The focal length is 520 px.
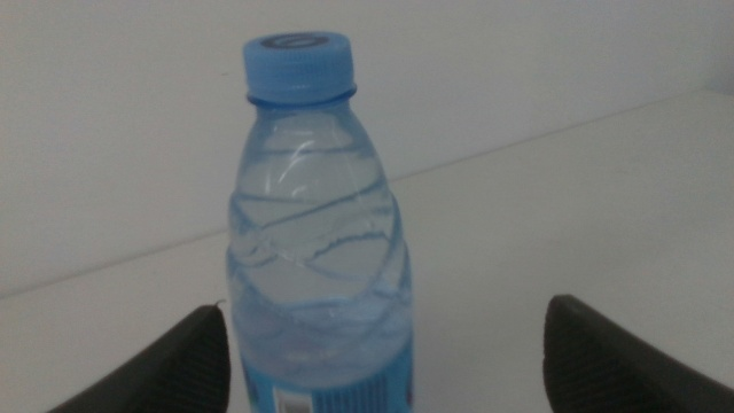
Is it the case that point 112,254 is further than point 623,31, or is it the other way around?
point 623,31

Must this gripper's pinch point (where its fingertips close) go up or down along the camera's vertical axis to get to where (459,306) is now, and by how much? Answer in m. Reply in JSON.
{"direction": "down", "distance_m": 0.026}

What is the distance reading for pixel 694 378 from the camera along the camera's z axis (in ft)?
0.266

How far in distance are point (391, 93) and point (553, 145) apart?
0.655 feet

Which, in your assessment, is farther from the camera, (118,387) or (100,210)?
(100,210)

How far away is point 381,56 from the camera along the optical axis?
37.1 centimetres

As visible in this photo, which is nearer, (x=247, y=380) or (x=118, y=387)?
(x=118, y=387)

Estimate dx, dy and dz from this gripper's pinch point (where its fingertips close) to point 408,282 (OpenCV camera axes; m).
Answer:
(0.022, 0.016, 0.202)

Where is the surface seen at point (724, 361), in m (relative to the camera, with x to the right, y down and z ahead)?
(0.175, 0.076, 0.254)

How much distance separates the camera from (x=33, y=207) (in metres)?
0.298

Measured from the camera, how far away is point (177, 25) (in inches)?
11.81

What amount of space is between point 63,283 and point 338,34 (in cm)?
23.7

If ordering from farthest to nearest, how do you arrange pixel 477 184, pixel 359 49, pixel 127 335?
pixel 477 184 > pixel 359 49 > pixel 127 335

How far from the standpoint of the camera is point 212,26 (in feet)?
1.015

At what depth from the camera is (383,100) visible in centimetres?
38.6

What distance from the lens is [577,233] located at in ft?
1.195

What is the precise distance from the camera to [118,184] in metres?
0.316

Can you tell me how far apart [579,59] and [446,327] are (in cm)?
31.2

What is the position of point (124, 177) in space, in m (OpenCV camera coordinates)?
(-0.147, -0.018, 0.316)

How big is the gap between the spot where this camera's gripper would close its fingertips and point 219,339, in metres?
0.037

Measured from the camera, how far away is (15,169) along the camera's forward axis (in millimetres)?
286

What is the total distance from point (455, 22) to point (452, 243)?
0.168m

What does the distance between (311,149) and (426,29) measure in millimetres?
122

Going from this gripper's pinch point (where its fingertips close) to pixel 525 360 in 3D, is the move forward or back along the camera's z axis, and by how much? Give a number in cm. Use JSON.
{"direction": "forward", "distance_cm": 14.2}

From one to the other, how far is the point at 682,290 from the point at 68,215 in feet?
1.193

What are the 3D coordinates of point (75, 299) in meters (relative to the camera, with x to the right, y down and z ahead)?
(-0.175, 0.056, 0.314)

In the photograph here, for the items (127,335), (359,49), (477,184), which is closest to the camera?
(127,335)
